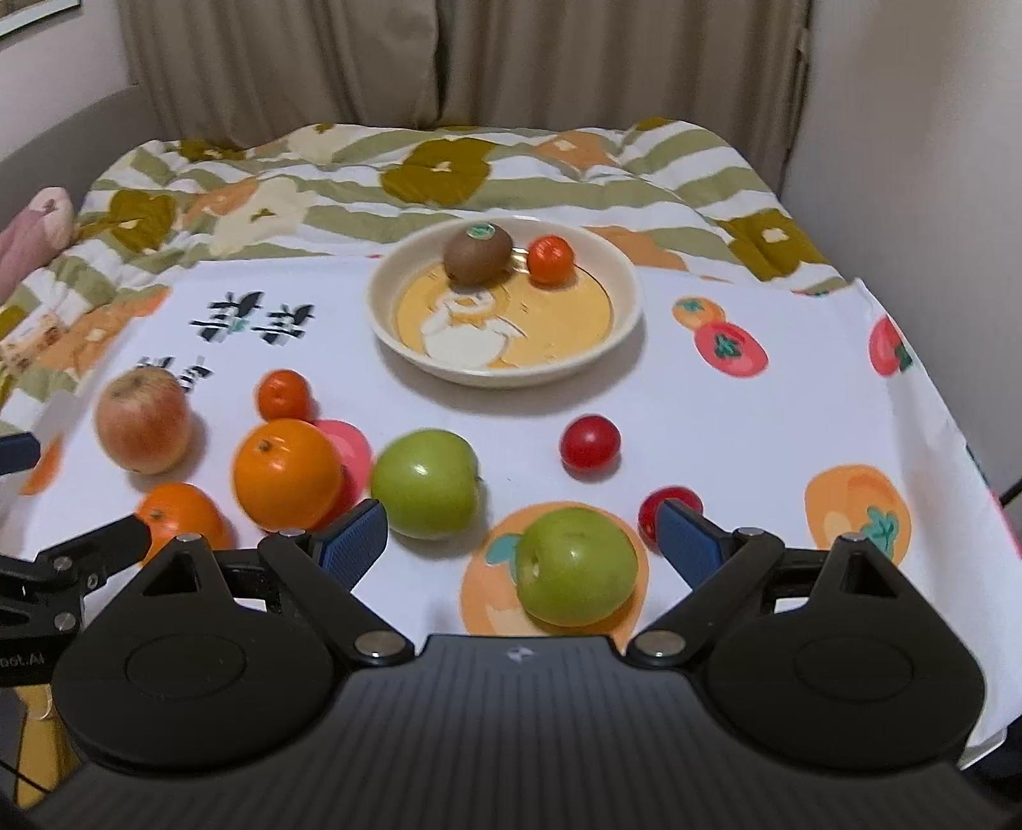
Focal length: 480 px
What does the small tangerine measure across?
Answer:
3.7 cm.
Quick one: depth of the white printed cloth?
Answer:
28.0 cm.
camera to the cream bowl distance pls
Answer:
33.5 cm.
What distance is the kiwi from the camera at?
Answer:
34.4 cm.
